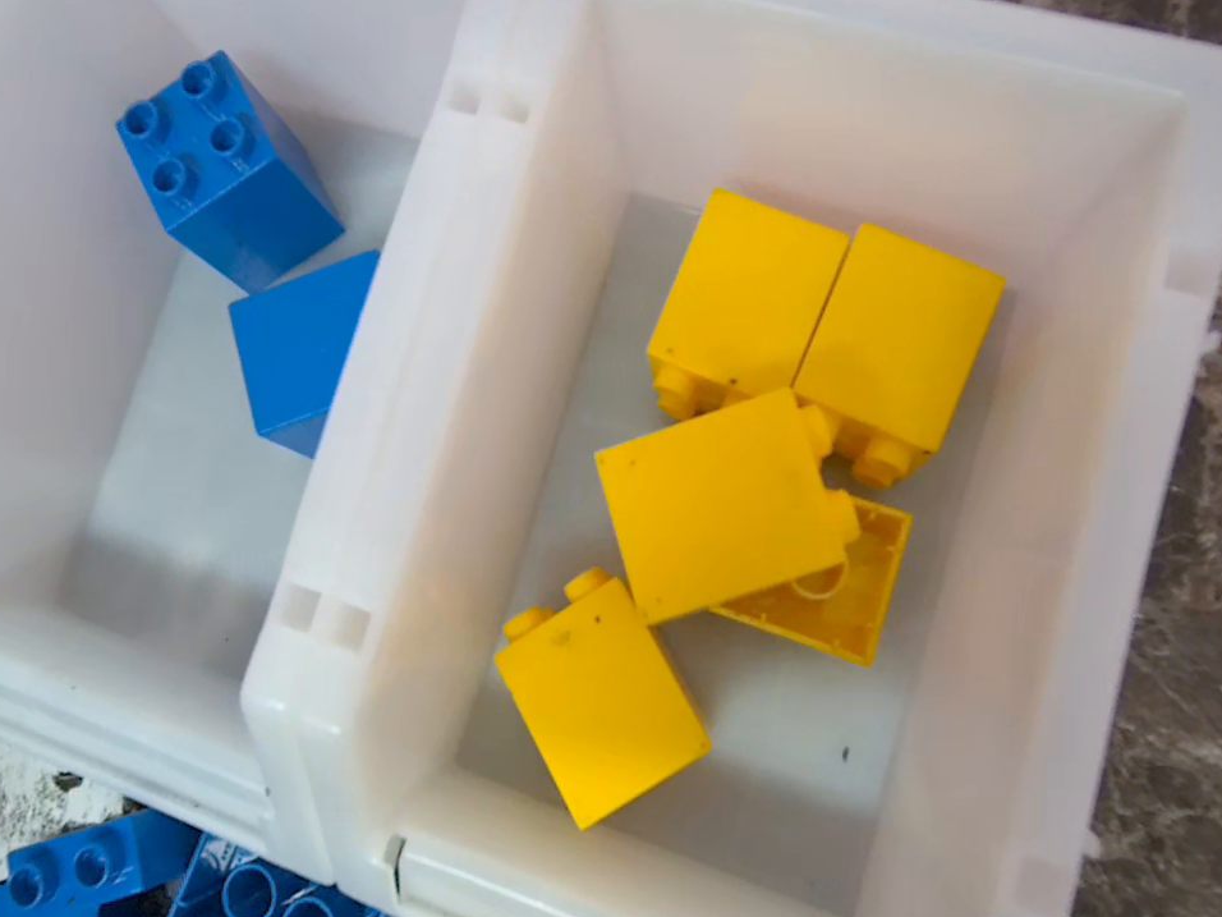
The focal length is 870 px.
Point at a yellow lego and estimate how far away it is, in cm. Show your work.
Pixel: (908, 316)
Edge pixels: (816, 332), (961, 392)
Size in the image = sqrt((961 - 816)^2 + (392 - 332)^2) = 157 px
Actual size ≈ 3.1 cm
Depth = focal length * actual size / size in the image = 870 * 3.1 / 157 = 17.2 cm
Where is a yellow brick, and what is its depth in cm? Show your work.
Pixel: (729, 513)
Edge pixels: (616, 539), (819, 473)
Size in the image = sqrt((819 - 616)^2 + (539 - 473)^2) = 213 px
Actual size ≈ 3.8 cm
Depth = focal length * actual size / size in the image = 870 * 3.8 / 213 = 15.5 cm
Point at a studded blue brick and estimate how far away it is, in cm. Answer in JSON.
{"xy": [234, 188], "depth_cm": 20.1}
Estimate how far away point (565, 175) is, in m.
0.168
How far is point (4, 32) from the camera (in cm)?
17.9
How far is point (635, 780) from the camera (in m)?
0.176
